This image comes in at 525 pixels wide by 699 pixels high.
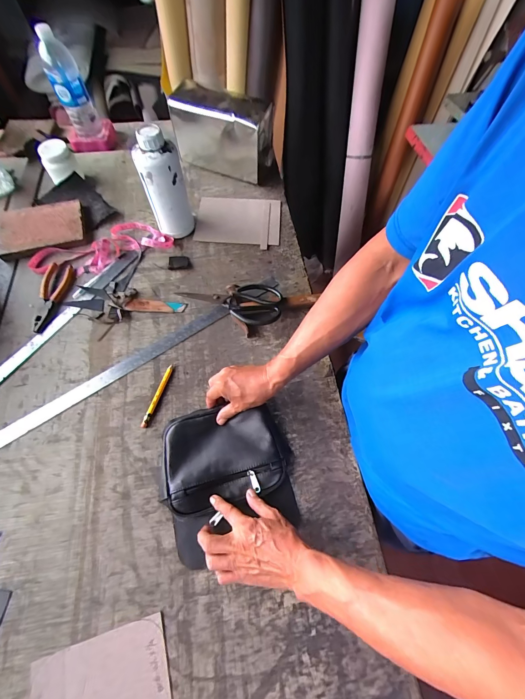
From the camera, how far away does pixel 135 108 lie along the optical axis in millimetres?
1427

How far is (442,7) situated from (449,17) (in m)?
0.044

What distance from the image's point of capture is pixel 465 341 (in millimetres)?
234

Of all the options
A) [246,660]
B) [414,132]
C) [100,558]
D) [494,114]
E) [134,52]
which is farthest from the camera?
[134,52]

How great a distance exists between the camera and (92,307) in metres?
0.638

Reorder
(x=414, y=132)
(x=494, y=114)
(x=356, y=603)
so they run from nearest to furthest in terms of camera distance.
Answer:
(x=494, y=114)
(x=356, y=603)
(x=414, y=132)

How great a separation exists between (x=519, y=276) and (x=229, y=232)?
0.655 metres

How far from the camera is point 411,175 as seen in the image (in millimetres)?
1596

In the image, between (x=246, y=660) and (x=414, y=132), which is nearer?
(x=246, y=660)

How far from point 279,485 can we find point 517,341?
386 millimetres

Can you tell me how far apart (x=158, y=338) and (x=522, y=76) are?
0.581 metres

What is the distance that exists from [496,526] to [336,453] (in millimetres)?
284

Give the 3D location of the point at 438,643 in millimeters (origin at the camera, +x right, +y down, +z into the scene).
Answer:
(141, 235, 240)

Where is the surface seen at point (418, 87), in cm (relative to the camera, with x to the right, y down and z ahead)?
(66.3, -111.5, 127.4)

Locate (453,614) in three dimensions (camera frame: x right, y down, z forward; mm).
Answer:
(158, 220, 248)

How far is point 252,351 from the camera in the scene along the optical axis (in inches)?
23.40

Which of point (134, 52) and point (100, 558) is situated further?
point (134, 52)

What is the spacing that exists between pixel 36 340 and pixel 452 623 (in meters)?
0.747

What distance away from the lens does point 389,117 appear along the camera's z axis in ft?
4.403

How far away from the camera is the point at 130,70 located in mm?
1375

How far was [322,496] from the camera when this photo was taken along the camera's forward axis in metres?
0.478

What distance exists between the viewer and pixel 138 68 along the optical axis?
135.1 cm

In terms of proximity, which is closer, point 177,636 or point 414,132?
point 177,636
